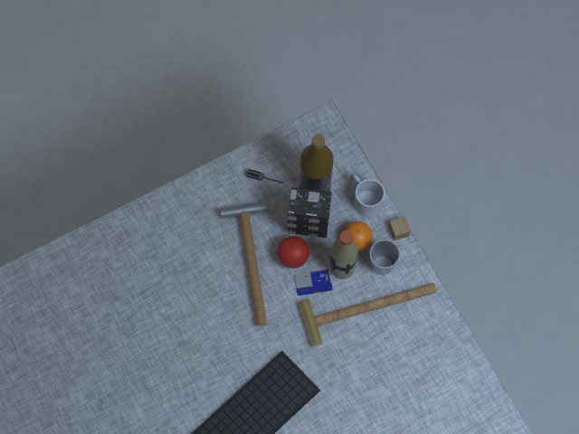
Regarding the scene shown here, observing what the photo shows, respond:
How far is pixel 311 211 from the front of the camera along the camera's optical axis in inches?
147.93

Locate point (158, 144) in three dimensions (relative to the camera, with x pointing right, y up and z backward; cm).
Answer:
(-38.6, 21.5, -477.9)

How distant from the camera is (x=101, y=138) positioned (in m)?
4.783

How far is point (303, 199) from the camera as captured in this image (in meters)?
3.767

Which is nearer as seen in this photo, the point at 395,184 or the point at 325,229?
the point at 325,229

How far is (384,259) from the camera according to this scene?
3.872m

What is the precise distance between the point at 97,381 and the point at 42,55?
1.429 m

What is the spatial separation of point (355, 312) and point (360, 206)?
255mm

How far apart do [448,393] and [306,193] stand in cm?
57.2

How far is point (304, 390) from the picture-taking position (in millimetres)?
3756

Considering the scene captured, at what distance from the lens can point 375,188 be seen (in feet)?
12.799

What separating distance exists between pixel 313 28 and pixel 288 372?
4.830 ft

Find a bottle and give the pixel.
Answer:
(317, 165)

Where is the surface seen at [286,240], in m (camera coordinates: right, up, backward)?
(-0.007, -0.057, -3.821)

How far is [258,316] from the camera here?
380.3 cm

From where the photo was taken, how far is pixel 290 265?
3.820 meters

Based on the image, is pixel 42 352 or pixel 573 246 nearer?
pixel 42 352
